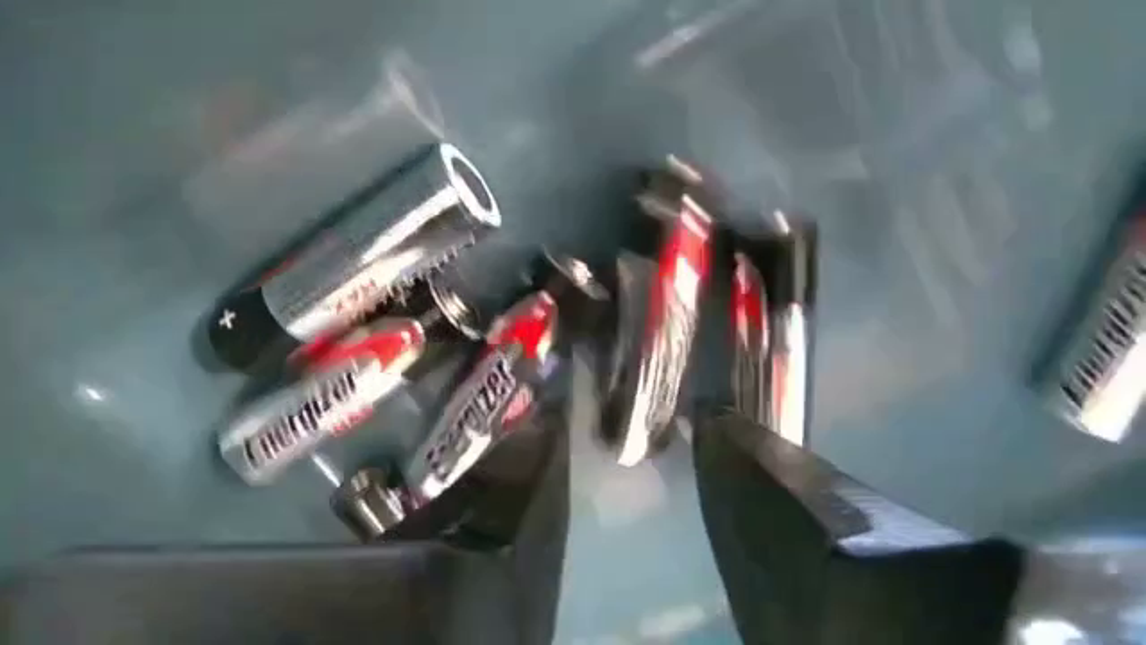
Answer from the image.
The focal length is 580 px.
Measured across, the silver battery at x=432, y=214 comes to 0.6 inches.
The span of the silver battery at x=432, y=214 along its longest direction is 1.7 inches.
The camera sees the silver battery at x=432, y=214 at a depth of 3.7 inches.
